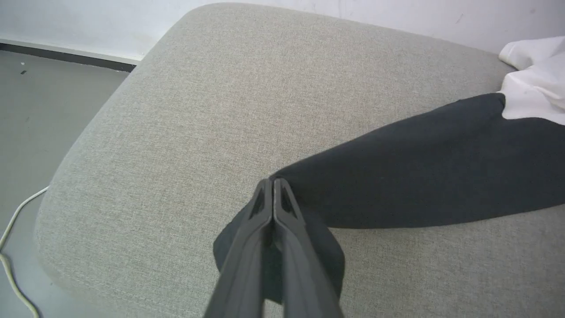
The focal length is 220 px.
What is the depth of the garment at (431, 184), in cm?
21.0
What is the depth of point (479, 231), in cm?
19.5
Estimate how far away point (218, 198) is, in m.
0.211
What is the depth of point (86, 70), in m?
0.913
